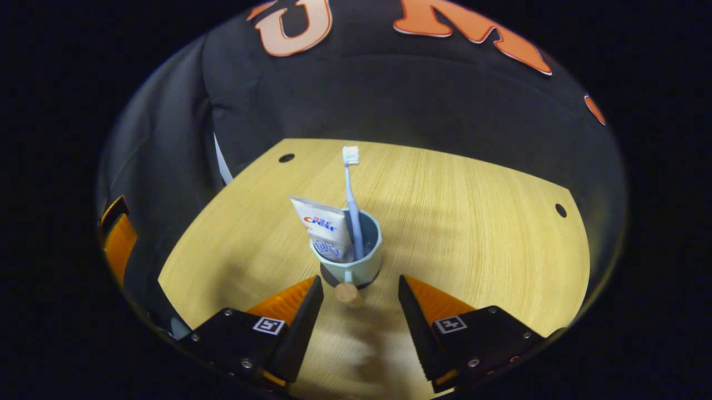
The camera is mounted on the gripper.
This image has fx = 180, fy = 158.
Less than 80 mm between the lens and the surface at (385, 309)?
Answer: nope
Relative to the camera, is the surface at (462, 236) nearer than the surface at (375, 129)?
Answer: yep
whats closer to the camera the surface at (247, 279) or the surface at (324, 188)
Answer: the surface at (247, 279)
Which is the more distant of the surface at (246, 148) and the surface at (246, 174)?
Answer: the surface at (246, 148)
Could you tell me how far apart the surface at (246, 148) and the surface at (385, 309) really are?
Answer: 710 mm
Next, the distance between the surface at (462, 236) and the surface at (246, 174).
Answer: 564 mm
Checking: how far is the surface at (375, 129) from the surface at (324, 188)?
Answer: 221 mm
